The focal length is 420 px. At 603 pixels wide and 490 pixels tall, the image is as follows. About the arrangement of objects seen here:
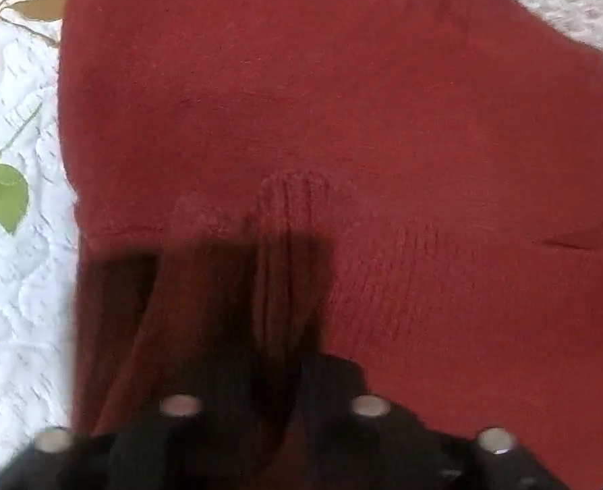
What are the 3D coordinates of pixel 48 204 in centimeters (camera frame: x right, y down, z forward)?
(-8.9, -1.4, 12.6)

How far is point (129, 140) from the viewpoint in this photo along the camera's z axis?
0.459 ft

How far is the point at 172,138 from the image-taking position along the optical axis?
0.146m

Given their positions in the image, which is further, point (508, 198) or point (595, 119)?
point (595, 119)

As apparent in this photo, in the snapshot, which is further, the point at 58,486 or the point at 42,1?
the point at 42,1

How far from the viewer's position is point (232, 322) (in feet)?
0.367

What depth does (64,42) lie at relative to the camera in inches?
5.30

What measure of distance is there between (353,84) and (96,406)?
0.559 ft

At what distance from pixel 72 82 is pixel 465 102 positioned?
0.645 ft

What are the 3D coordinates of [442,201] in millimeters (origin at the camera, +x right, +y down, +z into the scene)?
(65, -20, 184)

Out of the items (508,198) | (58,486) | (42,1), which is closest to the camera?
(58,486)

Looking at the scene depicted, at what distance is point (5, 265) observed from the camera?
0.376 feet

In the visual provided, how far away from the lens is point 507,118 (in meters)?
0.221

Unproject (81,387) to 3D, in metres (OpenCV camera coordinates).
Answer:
(-0.068, 0.046, 0.112)

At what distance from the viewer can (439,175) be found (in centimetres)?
18.9

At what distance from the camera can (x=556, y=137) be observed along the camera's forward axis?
0.775ft

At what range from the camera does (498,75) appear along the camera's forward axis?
0.754 ft

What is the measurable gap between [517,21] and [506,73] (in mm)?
76

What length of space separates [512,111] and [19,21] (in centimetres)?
27.0

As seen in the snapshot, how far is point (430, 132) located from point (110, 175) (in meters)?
0.148

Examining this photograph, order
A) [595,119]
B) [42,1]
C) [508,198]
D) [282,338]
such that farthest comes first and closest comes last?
1. [595,119]
2. [508,198]
3. [42,1]
4. [282,338]

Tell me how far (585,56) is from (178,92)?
0.350m

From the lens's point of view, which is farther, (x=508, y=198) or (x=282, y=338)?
(x=508, y=198)
